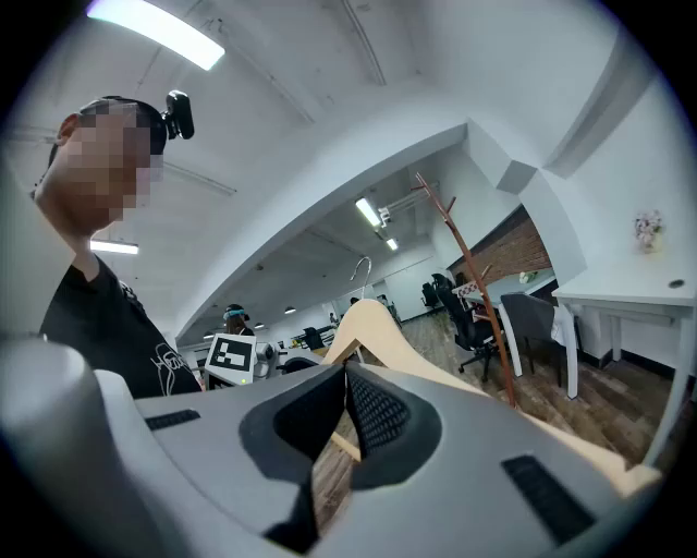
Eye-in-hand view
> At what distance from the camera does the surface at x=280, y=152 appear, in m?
roughly 1.7 metres
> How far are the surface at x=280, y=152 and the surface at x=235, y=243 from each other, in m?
roughly 1.3 metres
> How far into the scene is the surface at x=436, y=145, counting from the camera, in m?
roughly 1.1 metres
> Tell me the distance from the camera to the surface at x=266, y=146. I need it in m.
roughly 1.6 metres
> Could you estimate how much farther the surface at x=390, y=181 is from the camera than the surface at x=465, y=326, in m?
roughly 1.4 metres
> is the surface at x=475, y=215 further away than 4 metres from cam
nope
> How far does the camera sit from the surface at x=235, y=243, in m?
roughly 2.0 metres
